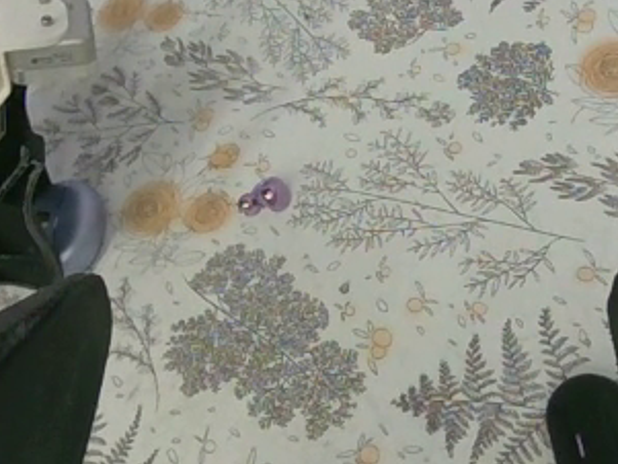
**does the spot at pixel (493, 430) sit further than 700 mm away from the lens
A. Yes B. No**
B

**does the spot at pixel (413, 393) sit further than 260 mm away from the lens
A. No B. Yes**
B

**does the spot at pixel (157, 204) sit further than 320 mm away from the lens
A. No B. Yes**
B

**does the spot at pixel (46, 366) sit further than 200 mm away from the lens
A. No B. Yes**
A

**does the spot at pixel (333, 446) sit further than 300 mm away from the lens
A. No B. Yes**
B

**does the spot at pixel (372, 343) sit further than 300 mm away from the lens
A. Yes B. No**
A

